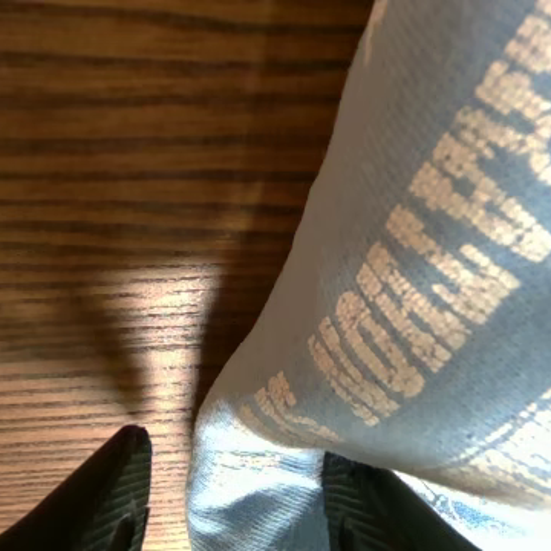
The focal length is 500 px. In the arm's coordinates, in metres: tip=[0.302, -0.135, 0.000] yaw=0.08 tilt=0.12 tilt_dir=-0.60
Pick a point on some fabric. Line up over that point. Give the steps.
Fabric: pixel (482, 349)
Spot straight below the gripper: (236, 441)
Error right in the image ≈ 0.037 m
Error up in the image ≈ 0.028 m
Image right, in the arm's axes = (cos(yaw), sin(yaw)) = (cos(0.08), sin(0.08)) = (0.997, 0.080)
Image up, in the arm's axes = (-sin(yaw), cos(yaw)) = (-0.080, 0.997)
Move = error right × image right + error up × image up = 0.037 × (0.997, 0.080) + 0.028 × (-0.080, 0.997) = (0.035, 0.031) m
Target = tip + move = (0.302, -0.135) + (0.035, 0.031) = (0.337, -0.104) m
Distance to move = √(0.035² + 0.031²) = 0.047 m
Lined up before moving (within 0.02 m)? 0.047 ≥ 0.02, so no
